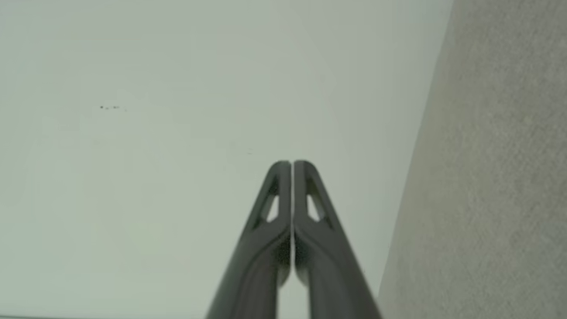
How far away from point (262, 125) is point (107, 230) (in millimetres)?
460

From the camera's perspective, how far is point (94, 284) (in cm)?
98.2

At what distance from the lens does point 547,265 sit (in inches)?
7.66

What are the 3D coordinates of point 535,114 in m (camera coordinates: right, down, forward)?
(0.139, -0.025, 0.204)

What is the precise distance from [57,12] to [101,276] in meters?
0.657

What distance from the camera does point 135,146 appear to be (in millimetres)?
737

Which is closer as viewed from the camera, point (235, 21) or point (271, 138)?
point (235, 21)

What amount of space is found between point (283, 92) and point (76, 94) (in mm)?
372

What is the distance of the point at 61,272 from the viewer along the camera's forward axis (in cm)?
96.1

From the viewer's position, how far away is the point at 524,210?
21.4 centimetres

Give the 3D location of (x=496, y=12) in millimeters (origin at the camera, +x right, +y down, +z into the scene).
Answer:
(141, -98, 244)

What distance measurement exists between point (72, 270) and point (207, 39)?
2.345ft

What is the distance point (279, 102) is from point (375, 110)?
171mm

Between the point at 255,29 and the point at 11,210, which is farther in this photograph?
the point at 11,210

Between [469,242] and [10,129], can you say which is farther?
[10,129]

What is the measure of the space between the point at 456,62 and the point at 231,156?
505mm

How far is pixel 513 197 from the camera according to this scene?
8.81 inches

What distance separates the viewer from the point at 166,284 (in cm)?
97.7

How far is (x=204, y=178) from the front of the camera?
78.0 cm

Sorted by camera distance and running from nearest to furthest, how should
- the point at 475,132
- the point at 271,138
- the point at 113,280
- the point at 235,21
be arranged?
the point at 475,132
the point at 235,21
the point at 271,138
the point at 113,280

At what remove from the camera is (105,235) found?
876 millimetres

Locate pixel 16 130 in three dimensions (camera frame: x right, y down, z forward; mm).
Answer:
(-512, -56, 717)

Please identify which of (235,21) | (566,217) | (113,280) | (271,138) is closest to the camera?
(566,217)
